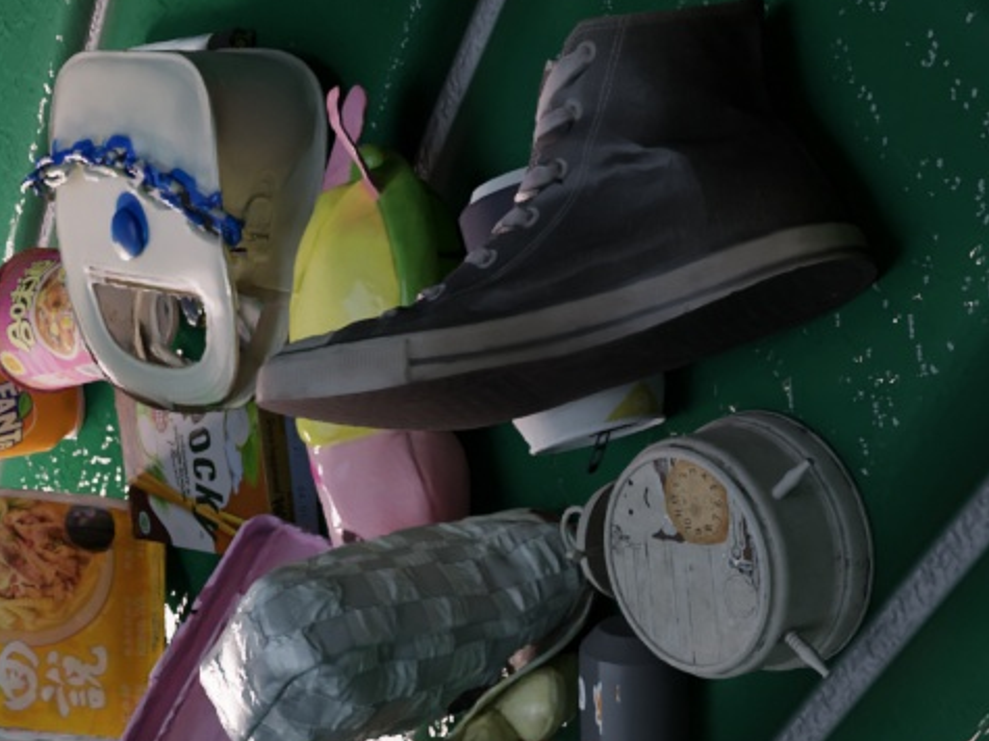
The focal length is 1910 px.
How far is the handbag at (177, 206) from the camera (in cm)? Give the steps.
Edge pixels: (174, 45), (174, 411)
Real span ~ 19.9 cm
Span in the image = 411 - 45 = 366 px
Depth = focal length * real span / span in the image = 1910 * 19.9 / 366 = 103.8 cm
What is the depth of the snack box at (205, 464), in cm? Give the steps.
Edge pixels: (123, 473), (291, 473)
Real span ~ 10.1 cm
Span in the image = 291 - 123 = 168 px
Depth = focal length * real span / span in the image = 1910 * 10.1 / 168 = 114.8 cm
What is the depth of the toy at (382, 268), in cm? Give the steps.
Edge pixels: (345, 88), (394, 533)
Real span ~ 21.4 cm
Span in the image = sqrt((394 - 345)**2 + (533 - 88)**2) = 448 px
Depth = focal length * real span / span in the image = 1910 * 21.4 / 448 = 91.2 cm
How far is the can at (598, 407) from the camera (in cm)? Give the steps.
Edge pixels: (473, 191), (619, 437)
Real span ~ 12.1 cm
Span in the image = sqrt((619 - 473)**2 + (437 - 191)**2) = 286 px
Depth = focal length * real span / span in the image = 1910 * 12.1 / 286 = 80.8 cm
